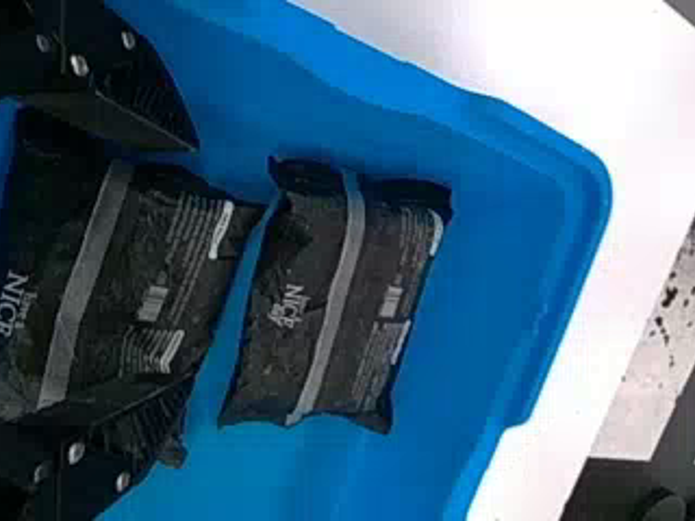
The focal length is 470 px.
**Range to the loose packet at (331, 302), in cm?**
20.0 cm

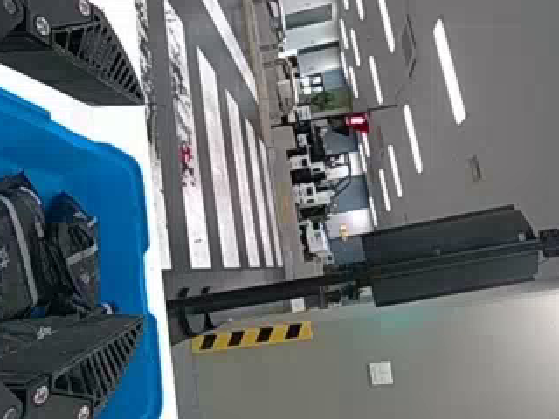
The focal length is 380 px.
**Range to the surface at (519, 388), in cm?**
211.1 cm

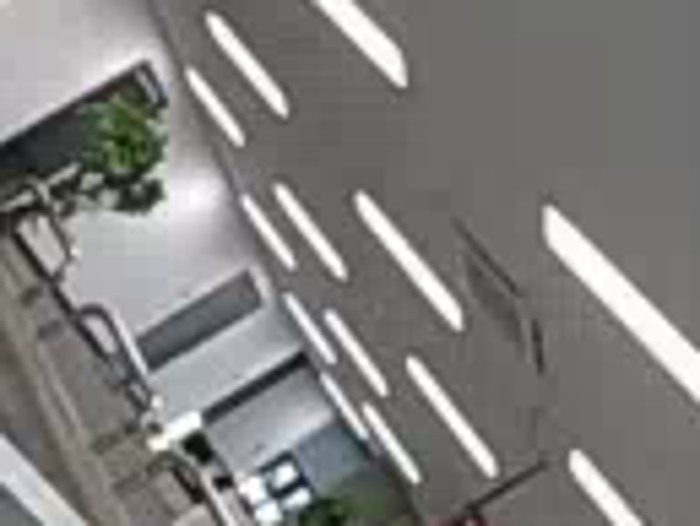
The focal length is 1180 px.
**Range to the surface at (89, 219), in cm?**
838.1 cm

